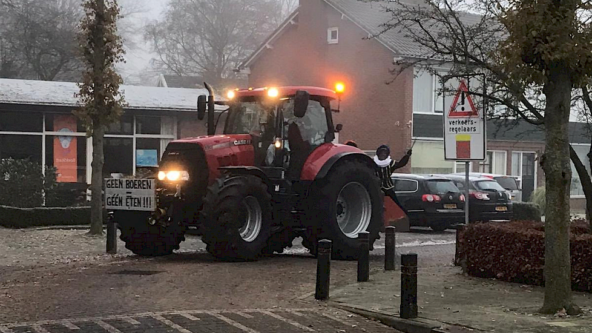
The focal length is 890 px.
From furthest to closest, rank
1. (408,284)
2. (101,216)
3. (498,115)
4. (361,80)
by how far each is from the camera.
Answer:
(361,80), (101,216), (498,115), (408,284)

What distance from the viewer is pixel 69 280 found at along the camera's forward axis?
12.3m

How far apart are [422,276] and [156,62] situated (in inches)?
2159

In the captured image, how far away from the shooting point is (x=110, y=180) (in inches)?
594

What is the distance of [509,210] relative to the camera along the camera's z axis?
24672 mm

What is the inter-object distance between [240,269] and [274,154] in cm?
252

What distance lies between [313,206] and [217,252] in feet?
6.72

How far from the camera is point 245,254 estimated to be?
14.3 metres

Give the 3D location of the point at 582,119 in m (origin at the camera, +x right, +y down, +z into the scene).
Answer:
(4.77, -0.78, 14.80)

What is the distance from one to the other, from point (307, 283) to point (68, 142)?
18.8 m

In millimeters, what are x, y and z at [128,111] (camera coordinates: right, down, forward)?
(-5602, -1827, 29672)

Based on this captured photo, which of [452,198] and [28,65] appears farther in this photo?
[28,65]

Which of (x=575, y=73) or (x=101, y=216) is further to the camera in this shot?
(x=101, y=216)

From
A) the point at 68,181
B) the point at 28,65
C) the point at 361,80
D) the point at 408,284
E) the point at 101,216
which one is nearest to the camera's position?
the point at 408,284

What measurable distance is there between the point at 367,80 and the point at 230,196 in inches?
861

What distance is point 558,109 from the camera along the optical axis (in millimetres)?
9750

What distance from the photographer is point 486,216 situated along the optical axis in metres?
24.1

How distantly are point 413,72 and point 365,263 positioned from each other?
22.2 meters

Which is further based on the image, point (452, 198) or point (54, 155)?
point (54, 155)

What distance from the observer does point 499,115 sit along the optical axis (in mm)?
14320

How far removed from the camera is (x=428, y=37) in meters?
14.2

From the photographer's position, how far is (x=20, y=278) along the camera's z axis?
1256cm

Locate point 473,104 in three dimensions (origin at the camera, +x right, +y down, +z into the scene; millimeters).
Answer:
(2668, -935, 13406)
